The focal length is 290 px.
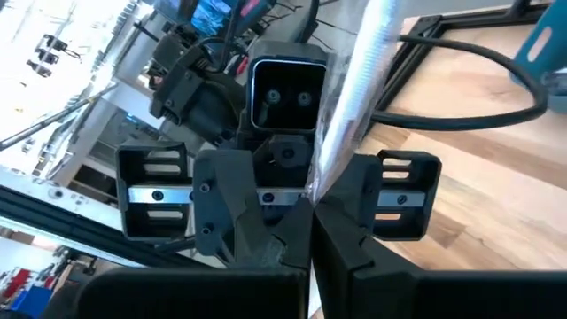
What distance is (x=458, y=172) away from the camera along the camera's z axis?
41.8 centimetres

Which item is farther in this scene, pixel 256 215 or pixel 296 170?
pixel 296 170

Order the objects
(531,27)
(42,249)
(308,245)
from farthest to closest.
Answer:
(42,249)
(531,27)
(308,245)

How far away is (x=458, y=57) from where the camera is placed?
52.9 centimetres

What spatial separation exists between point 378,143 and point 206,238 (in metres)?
0.49

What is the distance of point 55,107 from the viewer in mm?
4272

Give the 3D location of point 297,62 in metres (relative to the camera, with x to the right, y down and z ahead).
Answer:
(0.007, -0.056, 0.161)

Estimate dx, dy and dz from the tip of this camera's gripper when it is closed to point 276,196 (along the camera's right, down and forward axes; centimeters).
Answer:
(-1.5, 0.1, 5.5)

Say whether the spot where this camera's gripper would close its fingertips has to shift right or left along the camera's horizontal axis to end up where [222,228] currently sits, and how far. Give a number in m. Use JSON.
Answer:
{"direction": "left", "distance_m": 0.043}

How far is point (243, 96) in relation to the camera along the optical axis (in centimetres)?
24.8

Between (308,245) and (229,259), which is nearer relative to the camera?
(308,245)

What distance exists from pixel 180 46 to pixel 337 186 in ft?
1.01

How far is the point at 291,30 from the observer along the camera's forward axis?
3.258 feet

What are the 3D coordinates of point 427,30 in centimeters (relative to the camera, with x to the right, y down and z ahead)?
(30.6, -27.9, 60.7)

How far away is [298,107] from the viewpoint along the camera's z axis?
0.582ft

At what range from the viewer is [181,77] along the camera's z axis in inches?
8.91

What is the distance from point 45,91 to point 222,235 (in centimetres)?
539.8

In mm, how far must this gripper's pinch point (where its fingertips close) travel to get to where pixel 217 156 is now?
59

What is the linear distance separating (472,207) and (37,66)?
5.45m

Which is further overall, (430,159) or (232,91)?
(232,91)

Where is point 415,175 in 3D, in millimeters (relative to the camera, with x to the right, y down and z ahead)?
(82, 9, 179)

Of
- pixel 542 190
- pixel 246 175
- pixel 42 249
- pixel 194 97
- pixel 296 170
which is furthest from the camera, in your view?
pixel 42 249

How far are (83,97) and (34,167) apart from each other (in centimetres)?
128.5

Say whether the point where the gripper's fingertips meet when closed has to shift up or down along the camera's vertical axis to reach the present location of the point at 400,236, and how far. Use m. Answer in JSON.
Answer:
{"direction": "down", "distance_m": 0.029}

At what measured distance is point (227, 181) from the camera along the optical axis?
138 millimetres

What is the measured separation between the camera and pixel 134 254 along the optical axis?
55.3 centimetres

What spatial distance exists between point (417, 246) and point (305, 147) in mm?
327
